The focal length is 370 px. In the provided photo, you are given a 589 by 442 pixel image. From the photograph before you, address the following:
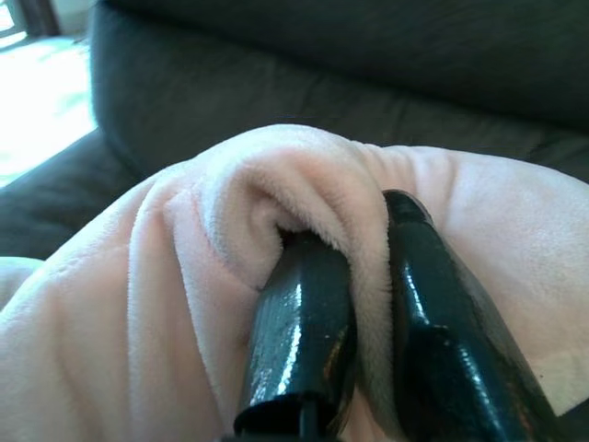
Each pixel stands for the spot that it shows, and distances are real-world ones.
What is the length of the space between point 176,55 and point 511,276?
48.6 centimetres

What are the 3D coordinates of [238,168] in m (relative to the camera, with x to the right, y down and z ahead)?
(-0.011, -0.008, 0.071)

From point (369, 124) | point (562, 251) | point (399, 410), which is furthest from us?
point (369, 124)

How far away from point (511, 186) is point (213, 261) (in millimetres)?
81

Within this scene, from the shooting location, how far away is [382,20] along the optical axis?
380mm

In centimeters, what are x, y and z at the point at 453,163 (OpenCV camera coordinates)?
(4.8, -1.5, 11.2)

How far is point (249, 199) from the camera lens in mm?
71

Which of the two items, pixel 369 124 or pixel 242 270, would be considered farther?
pixel 369 124

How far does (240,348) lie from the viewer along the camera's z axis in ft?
0.24

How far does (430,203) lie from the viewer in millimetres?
111

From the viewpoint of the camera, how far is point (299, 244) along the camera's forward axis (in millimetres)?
68

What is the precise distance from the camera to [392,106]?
43.7 cm

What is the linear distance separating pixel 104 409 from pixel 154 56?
0.50 m

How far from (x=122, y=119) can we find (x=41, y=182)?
146 mm

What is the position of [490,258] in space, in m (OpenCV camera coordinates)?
(0.050, 0.011, 0.093)

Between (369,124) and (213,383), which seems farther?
(369,124)

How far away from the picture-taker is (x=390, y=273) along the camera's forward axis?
63 mm

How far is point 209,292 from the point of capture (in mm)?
72

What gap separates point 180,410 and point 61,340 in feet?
0.10

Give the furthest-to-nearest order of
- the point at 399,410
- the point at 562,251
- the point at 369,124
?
the point at 369,124
the point at 562,251
the point at 399,410

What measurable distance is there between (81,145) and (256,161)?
0.60m

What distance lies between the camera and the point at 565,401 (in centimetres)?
7.1
